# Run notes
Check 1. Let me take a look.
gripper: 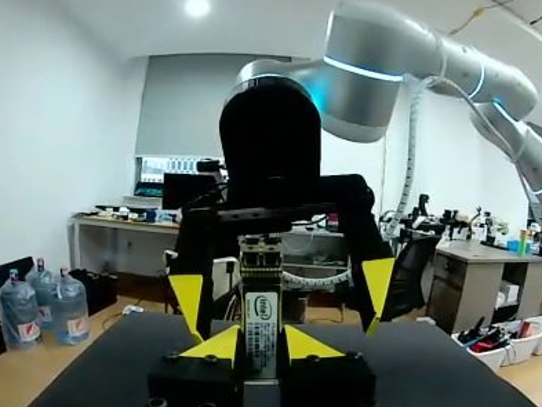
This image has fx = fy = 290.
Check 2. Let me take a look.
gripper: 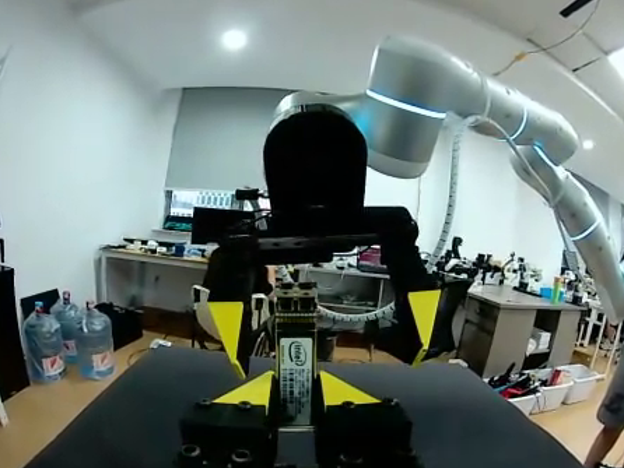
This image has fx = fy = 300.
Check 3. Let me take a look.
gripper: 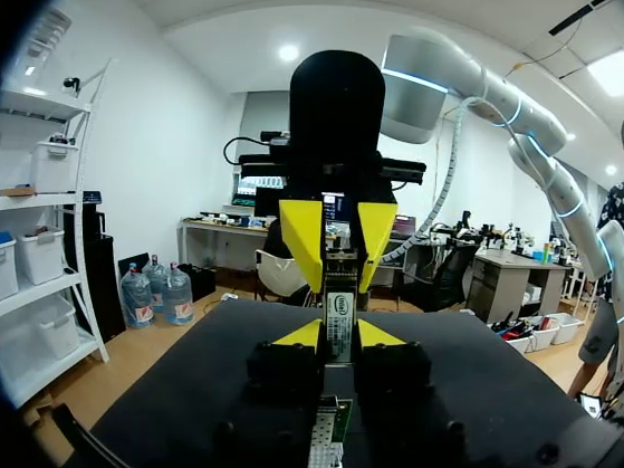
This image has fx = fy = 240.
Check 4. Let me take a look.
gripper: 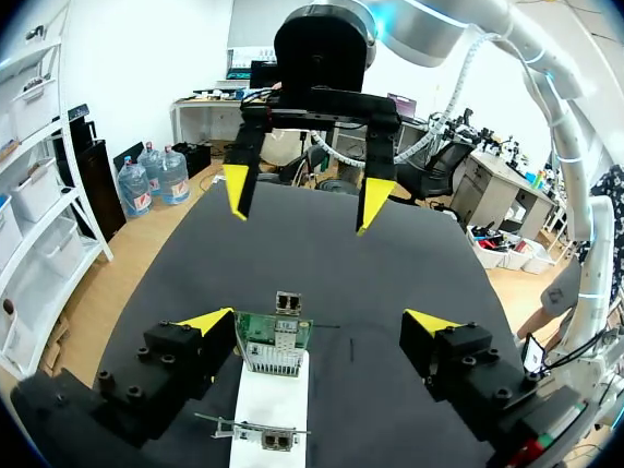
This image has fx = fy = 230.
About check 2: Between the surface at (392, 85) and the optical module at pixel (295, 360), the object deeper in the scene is the surface at (392, 85).
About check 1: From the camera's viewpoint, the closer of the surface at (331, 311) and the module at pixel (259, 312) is the module at pixel (259, 312).
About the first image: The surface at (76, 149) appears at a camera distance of 2.25 metres.
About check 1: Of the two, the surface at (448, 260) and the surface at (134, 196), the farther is the surface at (134, 196).
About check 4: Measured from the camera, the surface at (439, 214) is 0.59 metres away.
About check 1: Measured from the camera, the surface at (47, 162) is 1.88 metres away.
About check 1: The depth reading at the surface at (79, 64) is 2.03 metres.
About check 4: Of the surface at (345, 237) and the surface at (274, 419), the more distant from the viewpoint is the surface at (345, 237).
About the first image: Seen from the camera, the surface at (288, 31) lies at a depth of 2.37 metres.
